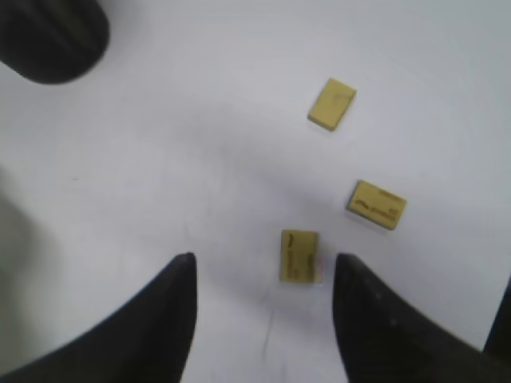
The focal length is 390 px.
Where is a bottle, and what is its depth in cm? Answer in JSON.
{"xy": [53, 40], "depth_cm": 25.3}
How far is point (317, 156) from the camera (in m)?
0.259
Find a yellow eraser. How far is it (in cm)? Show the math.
Location: (336, 97)
Opposite edges: (320, 124), (343, 84)
Apparent size = sqrt((343 - 320)**2 + (124 - 84)**2) = 46 px
Actual size ~ 3.1 cm
Depth = focal length * actual size / apparent size = 390 * 3.1 / 46 = 26.3 cm
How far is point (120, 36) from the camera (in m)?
0.280
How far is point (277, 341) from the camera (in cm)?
23.9
